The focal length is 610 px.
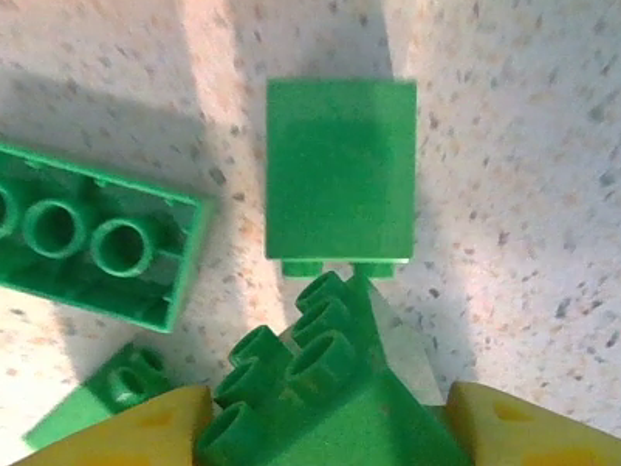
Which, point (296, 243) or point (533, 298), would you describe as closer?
point (296, 243)

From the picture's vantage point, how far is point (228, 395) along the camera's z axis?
83 millimetres

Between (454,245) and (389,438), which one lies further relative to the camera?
(454,245)

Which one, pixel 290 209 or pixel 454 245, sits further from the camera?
pixel 454 245

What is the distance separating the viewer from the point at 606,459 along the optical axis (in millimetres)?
68

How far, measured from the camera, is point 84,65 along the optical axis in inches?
6.16

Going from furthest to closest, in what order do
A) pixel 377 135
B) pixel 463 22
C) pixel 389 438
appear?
pixel 463 22, pixel 377 135, pixel 389 438

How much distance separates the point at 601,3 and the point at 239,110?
0.325 feet

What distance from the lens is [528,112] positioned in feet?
0.513

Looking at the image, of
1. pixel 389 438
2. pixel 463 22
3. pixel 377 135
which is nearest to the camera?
pixel 389 438

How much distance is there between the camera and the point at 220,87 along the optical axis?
15.7 centimetres

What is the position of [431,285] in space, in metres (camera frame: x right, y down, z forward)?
(0.032, 0.014, 0.161)

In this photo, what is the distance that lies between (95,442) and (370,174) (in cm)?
7.5

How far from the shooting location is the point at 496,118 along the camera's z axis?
0.157m

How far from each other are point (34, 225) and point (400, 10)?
104mm

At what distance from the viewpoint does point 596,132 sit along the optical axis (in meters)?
0.157

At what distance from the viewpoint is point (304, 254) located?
5.07 inches

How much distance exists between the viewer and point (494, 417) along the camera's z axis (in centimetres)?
8.0

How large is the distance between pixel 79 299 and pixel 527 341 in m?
0.114

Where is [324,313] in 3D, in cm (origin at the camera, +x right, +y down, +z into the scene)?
(0.2, 1.1, 8.6)

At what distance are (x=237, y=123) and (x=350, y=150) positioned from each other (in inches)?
1.69

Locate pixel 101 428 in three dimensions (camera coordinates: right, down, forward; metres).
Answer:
(-0.026, 0.025, 0.078)
